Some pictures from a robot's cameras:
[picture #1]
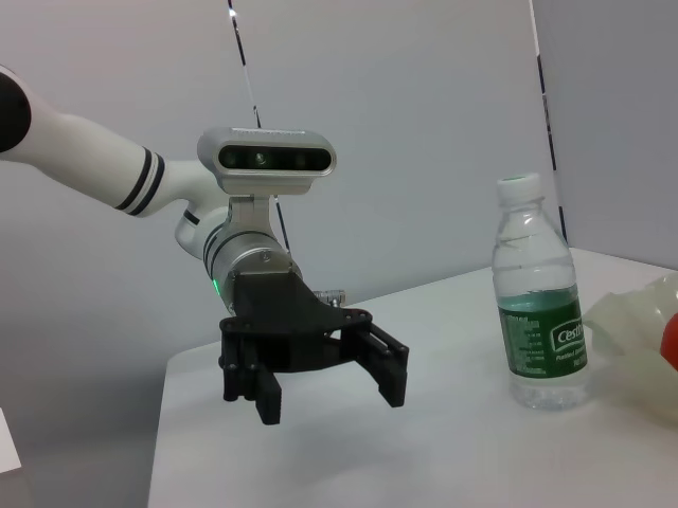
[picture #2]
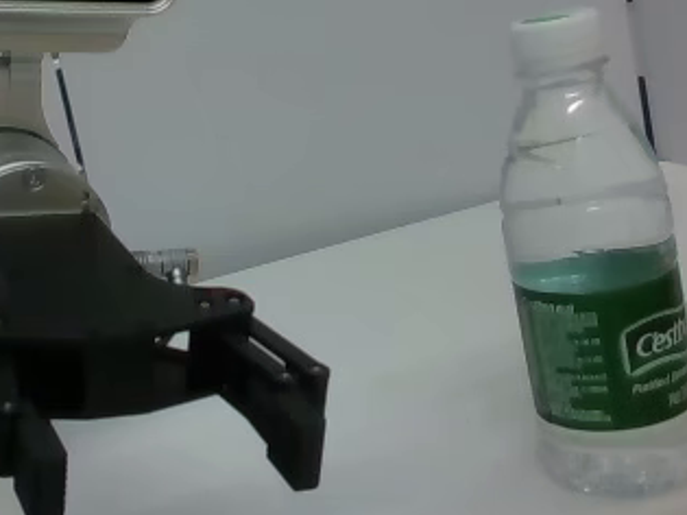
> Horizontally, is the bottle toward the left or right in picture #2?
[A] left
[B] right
B
